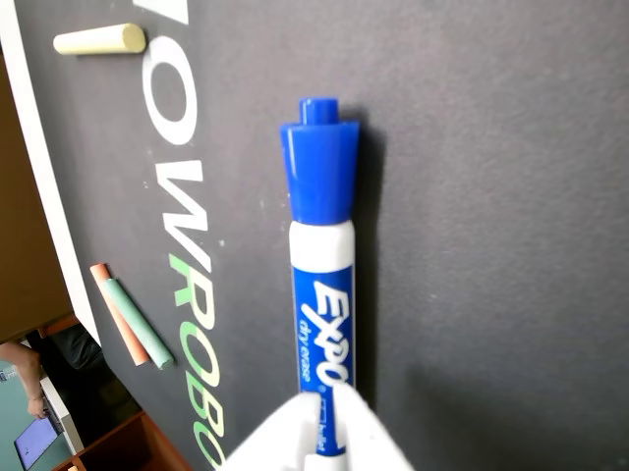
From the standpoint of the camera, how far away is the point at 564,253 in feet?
0.200

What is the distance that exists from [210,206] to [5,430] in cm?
193.0

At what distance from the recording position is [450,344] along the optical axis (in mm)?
82

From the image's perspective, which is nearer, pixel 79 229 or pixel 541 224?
pixel 541 224

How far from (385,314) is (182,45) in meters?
0.107

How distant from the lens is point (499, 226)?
0.067 m

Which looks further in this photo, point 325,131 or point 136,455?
point 136,455

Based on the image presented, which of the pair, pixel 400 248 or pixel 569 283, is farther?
pixel 400 248

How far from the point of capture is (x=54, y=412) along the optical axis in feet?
3.598

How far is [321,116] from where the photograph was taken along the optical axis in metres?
0.073

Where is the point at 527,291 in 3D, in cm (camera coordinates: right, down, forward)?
(4.2, 1.0, 6.7)

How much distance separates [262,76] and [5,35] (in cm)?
28.1

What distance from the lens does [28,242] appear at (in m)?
0.379

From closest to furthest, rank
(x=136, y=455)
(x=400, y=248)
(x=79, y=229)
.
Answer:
(x=400, y=248), (x=79, y=229), (x=136, y=455)

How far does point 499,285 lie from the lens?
0.070m

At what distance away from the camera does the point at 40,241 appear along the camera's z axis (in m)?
0.388

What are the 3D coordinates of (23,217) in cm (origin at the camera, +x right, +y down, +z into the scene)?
(-31.4, -2.5, 36.8)

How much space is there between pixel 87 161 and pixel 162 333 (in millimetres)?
111

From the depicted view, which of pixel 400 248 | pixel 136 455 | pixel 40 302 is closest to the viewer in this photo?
pixel 400 248

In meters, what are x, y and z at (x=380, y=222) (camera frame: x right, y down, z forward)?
(0.017, -0.004, 0.084)

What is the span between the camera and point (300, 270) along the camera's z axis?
84 millimetres

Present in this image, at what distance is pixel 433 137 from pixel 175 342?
185mm
